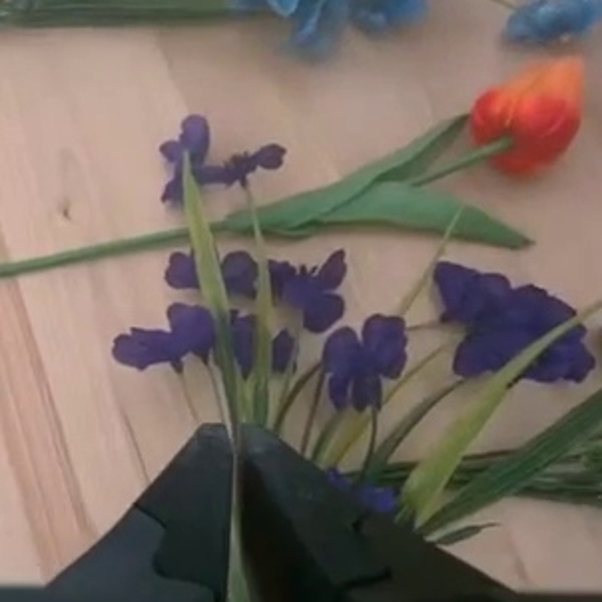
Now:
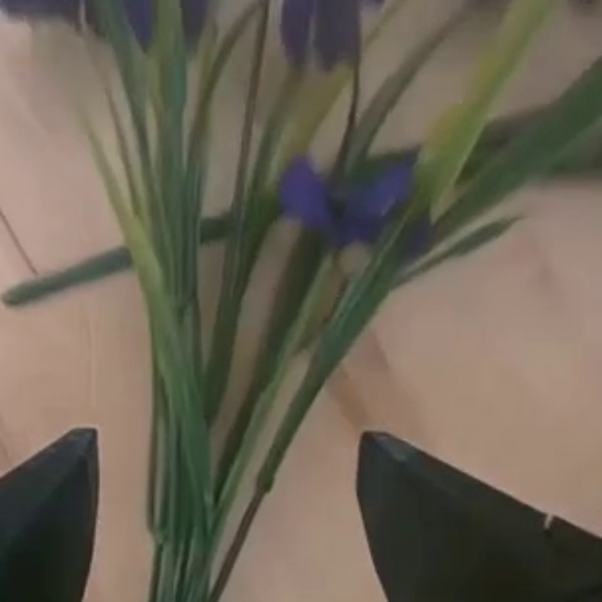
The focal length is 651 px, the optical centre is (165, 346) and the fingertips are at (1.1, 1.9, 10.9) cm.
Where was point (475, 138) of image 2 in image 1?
[456, 464]
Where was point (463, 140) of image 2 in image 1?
[448, 463]
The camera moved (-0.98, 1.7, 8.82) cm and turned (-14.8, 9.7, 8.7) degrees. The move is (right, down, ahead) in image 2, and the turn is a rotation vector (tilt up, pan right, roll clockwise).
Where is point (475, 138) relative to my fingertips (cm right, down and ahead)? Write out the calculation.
Same point in image 1: (456, 464)
Lens distortion: small
Corrected for the turn = (456, 464) rotated by (14.8, -9.7, -8.7) degrees = (332, 258)
Disparity in x = 332 − 475 = -143 px
Pixels from centre = 332 − 165 = 167 px
Depth = (focal length × move right − pixels from centre × move ahead) ÷ disparity = (651 × (-0.98) − 167 × 8.82) ÷ (-143) = (-637.98 − 1472.94) ÷ (-143) = -2110.92 ÷ (-143) = 14.8 cm
Right of the camera = (x − centre x) × depth ÷ focal length = (475 − 165) × 14.8 ÷ 651 = 7.0 cm
Down from the camera = (y − centre y) × depth ÷ focal length = (138 − 346) × 14.8 ÷ 651 = -4.7 cm
From the fingertips = (right, down, depth) − fingertips = (7.0, -4.7, 14.8) − (1.1, 1.9, 10.9) = (5.9, -6.6, 3.9) cm
Between the fingers? no
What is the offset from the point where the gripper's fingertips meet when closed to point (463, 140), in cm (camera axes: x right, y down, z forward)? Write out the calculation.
Same point in image 1: (448, 463)
Lens distortion: small
Corrected for the turn = (448, 463) rotated by (14.8, -9.7, -8.7) degrees = (325, 259)
Disparity in x = 325 − 463 = -138 px
Pixels from centre = 325 − 165 = 160 px
Depth = (focal length × move right − pixels from centre × move ahead) ÷ disparity = (651 × (-0.98) − 160 × 8.82) ÷ (-138) = (-637.98 − 1411.2) ÷ (-138) = -2049.18 ÷ (-138) = 14.8 cm
Right of the camera = (x − centre x) × depth ÷ focal length = (463 − 165) × 14.8 ÷ 651 = 6.8 cm
Down from the camera = (y − centre y) × depth ÷ focal length = (140 − 346) × 14.8 ÷ 651 = -4.7 cm
From the fingertips = (right, down, depth) − fingertips = (6.8, -4.7, 14.8) − (1.1, 1.9, 10.9) = (5.7, -6.6, 3.9) cm
Between the fingers? no
